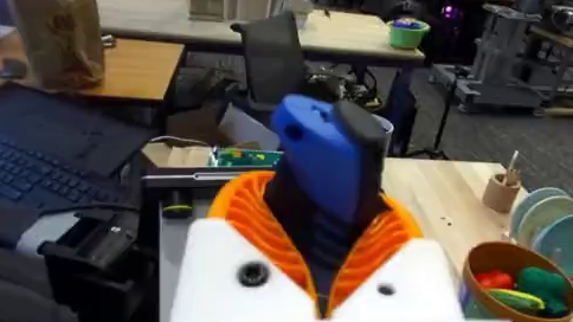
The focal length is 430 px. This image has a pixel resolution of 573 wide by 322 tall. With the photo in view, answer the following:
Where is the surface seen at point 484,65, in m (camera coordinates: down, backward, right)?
(-0.892, -3.924, 1.852)

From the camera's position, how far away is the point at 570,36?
3839mm

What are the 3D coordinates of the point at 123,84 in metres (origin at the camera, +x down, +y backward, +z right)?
(-0.253, -1.470, -0.536)

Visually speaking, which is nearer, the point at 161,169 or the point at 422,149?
the point at 161,169

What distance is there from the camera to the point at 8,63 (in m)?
1.56

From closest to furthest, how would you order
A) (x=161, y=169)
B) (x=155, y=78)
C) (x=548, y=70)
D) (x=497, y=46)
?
(x=161, y=169), (x=155, y=78), (x=497, y=46), (x=548, y=70)

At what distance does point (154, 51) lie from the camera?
180.5 centimetres

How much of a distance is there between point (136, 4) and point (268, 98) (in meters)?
1.33

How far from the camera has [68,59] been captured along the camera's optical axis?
4.400ft

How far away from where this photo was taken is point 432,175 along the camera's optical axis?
3.098 ft

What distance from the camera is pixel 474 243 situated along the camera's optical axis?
0.74m

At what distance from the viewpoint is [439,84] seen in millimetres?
4415

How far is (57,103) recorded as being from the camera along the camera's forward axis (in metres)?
0.94

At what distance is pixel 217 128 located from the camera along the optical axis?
4.442 feet

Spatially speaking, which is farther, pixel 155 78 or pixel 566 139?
pixel 566 139

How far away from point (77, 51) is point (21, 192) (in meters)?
0.73

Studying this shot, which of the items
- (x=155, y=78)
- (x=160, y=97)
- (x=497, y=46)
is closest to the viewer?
(x=160, y=97)

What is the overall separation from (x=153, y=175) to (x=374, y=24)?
277.8cm

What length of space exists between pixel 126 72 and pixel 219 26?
92.2 centimetres

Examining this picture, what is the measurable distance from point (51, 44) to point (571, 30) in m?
4.28

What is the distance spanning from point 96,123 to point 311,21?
2023 mm

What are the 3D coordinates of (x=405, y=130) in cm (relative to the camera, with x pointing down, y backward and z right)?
(-19.6, -275.4, 77.0)

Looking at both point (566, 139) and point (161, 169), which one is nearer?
point (161, 169)
